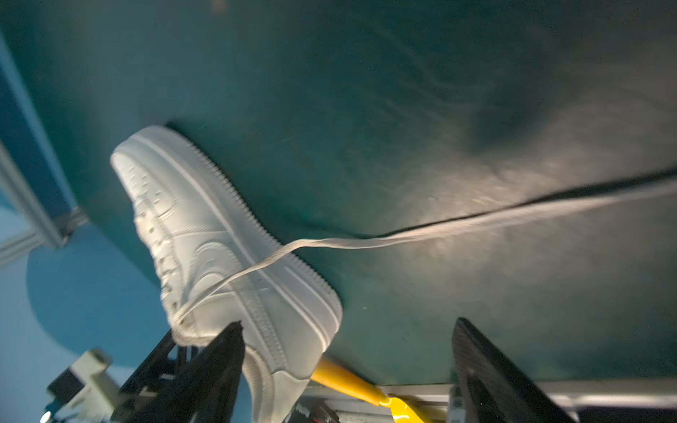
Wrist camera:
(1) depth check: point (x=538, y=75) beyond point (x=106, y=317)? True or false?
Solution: false
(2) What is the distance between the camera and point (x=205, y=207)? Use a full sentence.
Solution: The estimated depth of point (x=205, y=207) from the camera is 22.6 centimetres.
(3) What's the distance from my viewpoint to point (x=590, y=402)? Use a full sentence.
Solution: Along the camera's viewing axis, point (x=590, y=402) is 16.7 centimetres out.
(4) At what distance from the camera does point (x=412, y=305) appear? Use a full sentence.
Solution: Point (x=412, y=305) appears at a camera distance of 21.0 centimetres.
